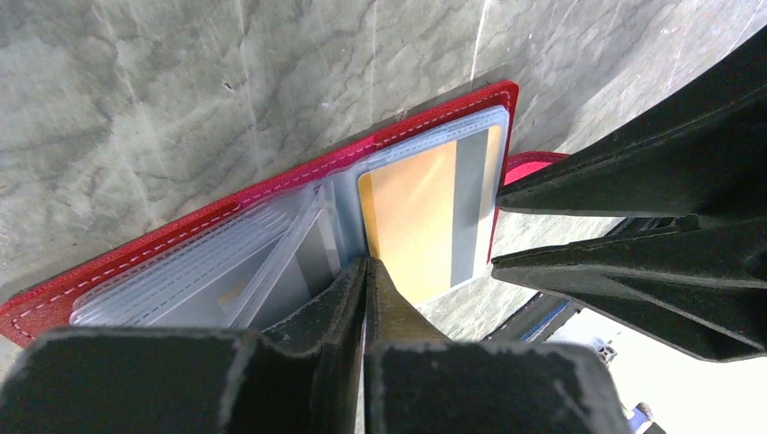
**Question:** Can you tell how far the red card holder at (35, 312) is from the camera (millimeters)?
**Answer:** 91

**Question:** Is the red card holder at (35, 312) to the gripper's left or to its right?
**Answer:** left

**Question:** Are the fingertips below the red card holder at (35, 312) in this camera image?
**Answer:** no

